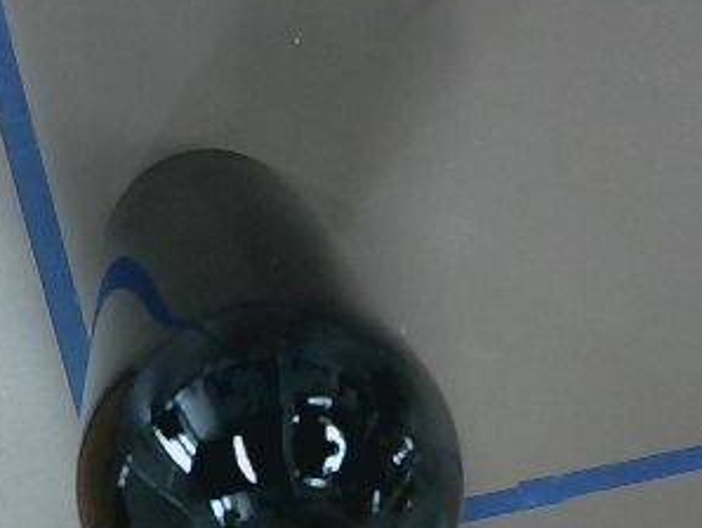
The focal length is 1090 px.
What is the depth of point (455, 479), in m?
0.200
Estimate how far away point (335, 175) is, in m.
0.345
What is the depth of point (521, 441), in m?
0.382
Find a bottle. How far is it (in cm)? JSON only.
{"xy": [269, 460], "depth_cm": 17.9}
